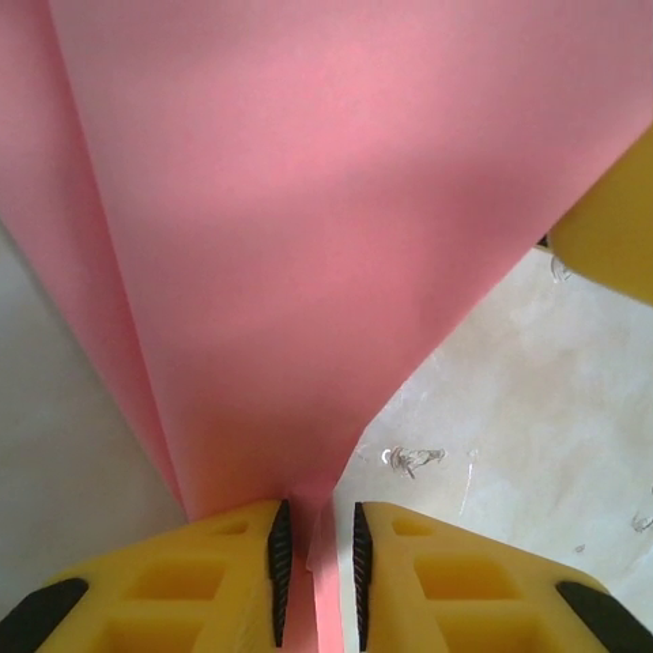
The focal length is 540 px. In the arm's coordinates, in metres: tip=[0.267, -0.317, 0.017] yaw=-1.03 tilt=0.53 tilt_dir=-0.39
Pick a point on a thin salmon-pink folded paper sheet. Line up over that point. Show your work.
Thin salmon-pink folded paper sheet: pixel (339, 204)
Where the gripper would land: (317, 523)
Offset right in the image ≈ 0.004 m
Offset up in the image ≈ 0.055 m
Image right, in the arm's axes = (cos(yaw), sin(yaw)) = (cos(-1.03), sin(-1.03)) = (0.515, -0.857)
Image up, in the arm's axes = (-sin(yaw), cos(yaw)) = (0.857, 0.515)
Move = offset right × image right + offset up × image up = 0.004 × (0.515, -0.857) + 0.055 × (0.857, 0.515) = (0.049, 0.025) m
New position = tip + move = (0.267, -0.317) + (0.049, 0.025) = (0.316, -0.292) m
Distance to move = √(0.049² + 0.025²) = 0.055 m
Already lined up (within 0.02 m)? 0.055 ≥ 0.02, so no
